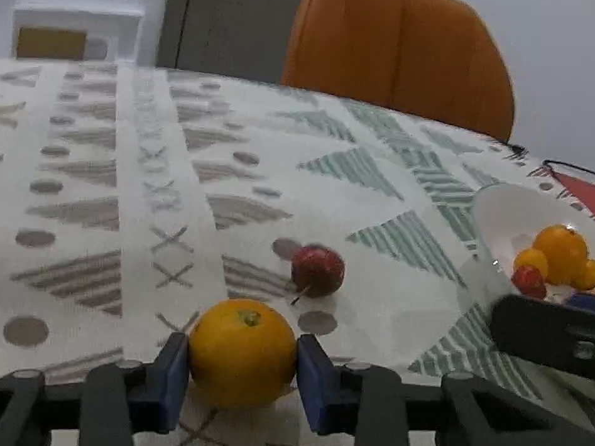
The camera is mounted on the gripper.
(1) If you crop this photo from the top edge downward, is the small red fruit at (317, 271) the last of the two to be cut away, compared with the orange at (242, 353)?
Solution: no
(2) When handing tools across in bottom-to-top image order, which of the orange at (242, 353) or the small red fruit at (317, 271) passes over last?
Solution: the small red fruit
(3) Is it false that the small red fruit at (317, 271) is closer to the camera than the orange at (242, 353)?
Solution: yes
